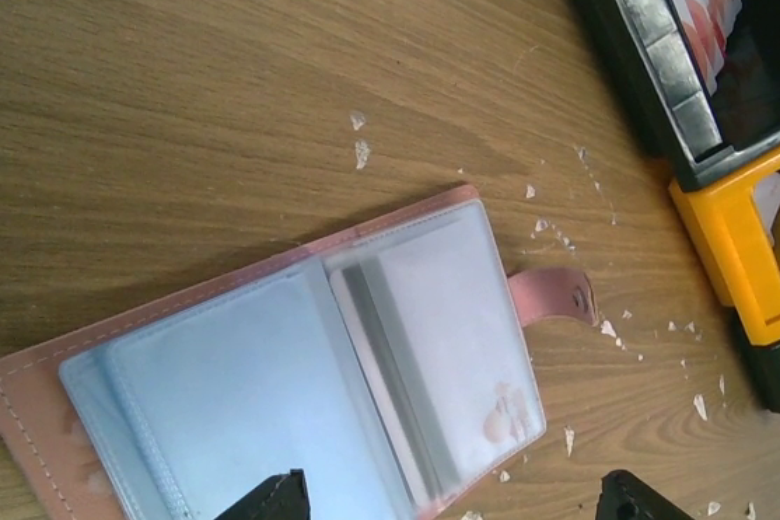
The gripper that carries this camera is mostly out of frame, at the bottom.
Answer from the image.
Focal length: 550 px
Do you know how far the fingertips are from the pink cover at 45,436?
10 centimetres
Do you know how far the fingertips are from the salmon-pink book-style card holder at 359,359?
8 centimetres
